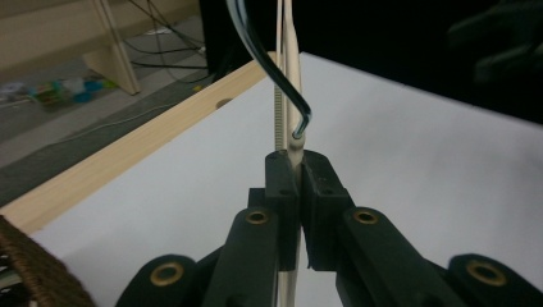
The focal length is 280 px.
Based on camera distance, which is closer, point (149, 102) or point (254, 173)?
point (254, 173)

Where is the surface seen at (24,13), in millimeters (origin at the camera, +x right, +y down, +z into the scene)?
(-1020, -580, 1144)

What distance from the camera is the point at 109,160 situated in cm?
44.2

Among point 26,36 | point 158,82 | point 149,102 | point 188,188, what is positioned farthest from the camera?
point 158,82

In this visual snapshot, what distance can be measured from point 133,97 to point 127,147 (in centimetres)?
137.4

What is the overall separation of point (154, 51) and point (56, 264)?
6.928 ft

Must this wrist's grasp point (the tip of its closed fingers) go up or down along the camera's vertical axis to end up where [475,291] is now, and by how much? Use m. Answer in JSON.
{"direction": "down", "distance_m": 0.019}

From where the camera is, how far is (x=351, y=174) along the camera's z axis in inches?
15.85

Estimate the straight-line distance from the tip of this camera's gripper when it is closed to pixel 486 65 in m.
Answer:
0.261

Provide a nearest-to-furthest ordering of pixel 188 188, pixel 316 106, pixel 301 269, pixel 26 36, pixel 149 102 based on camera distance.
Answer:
pixel 301 269
pixel 188 188
pixel 316 106
pixel 26 36
pixel 149 102

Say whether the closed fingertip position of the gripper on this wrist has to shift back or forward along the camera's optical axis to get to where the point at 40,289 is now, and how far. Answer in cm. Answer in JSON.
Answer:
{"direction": "forward", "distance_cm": 6.2}

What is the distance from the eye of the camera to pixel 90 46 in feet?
4.524

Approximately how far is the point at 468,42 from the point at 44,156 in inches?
64.95

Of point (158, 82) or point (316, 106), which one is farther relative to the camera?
point (158, 82)

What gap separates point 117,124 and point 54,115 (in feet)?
1.266

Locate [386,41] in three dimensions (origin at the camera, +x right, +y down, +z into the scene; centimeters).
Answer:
(39.4, -38.7, 95.3)

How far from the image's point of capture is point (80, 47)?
4.417 feet

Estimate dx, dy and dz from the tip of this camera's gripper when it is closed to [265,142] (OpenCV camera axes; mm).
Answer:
(-19, -25, 335)

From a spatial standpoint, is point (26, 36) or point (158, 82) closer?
point (26, 36)

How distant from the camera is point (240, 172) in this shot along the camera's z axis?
404mm

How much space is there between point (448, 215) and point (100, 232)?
43.6 cm

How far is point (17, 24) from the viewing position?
1143 millimetres

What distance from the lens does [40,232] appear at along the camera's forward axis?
13.11 inches

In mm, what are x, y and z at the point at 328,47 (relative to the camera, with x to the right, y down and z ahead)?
(226, -422, 1105)

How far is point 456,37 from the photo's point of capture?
0.318 meters

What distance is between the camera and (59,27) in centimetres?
124.8

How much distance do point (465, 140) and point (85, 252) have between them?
0.571 metres
